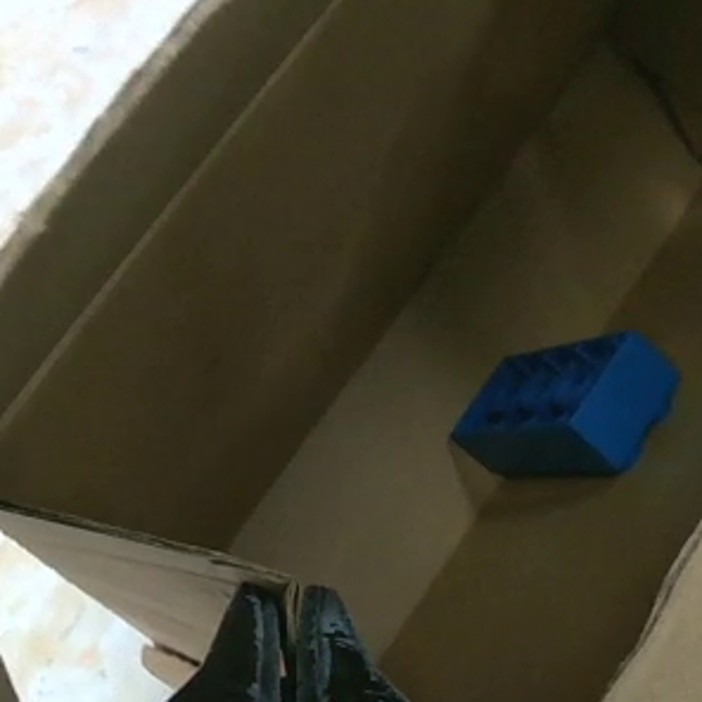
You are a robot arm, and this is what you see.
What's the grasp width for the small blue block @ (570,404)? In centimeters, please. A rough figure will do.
Probably around 4 centimeters.
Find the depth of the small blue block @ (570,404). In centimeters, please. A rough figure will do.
I'd estimate 27 centimeters.
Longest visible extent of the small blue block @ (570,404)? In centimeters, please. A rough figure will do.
I'd say 6 centimeters.
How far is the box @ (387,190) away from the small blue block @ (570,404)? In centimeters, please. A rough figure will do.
Close to 7 centimeters.
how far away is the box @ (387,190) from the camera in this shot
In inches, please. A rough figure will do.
The depth is 10 inches.
